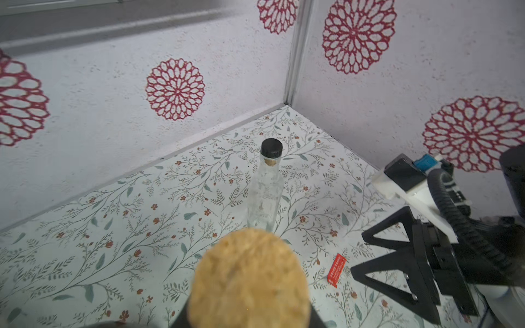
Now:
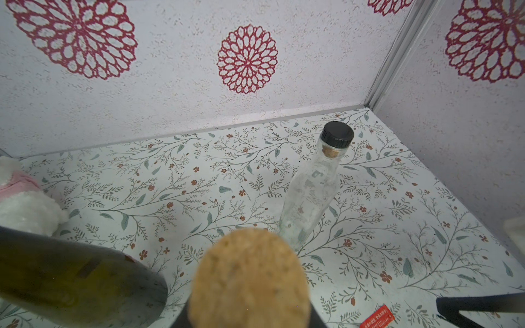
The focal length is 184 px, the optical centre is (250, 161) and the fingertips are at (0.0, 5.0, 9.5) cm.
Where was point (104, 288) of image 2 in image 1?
out of view
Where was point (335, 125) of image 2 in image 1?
[268, 142]
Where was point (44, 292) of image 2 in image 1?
out of view
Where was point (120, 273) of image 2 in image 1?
out of view
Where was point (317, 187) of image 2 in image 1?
[269, 185]
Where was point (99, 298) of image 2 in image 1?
out of view
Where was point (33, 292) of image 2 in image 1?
out of view
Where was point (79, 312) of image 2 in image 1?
out of view
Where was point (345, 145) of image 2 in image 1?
[279, 155]
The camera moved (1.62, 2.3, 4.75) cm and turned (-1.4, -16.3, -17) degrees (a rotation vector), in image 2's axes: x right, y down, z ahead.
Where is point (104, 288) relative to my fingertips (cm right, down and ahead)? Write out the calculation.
Match in image 1: out of view, so can't triangulate
Depth: about 19.1 cm
Right of the camera: about -15.1 cm
Down from the camera: about 12.4 cm
From the fingertips = (right, down, depth) - fingertips = (-15.1, 12.4, 19.1) - (0.0, 5.0, 9.5) = (-15.1, 7.4, 9.6) cm
If I closed now, would that point be between the fingertips? no
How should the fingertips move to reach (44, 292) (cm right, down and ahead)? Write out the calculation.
Match in image 1: out of view, so can't triangulate
Depth: about 15.1 cm
Right of the camera: about -17.0 cm
Down from the camera: about 10.2 cm
From the fingertips = (right, down, depth) - fingertips = (-17.0, 10.2, 15.1) - (0.0, 5.0, 9.5) = (-17.0, 5.2, 5.6) cm
If I closed now, would that point be between the fingertips? no
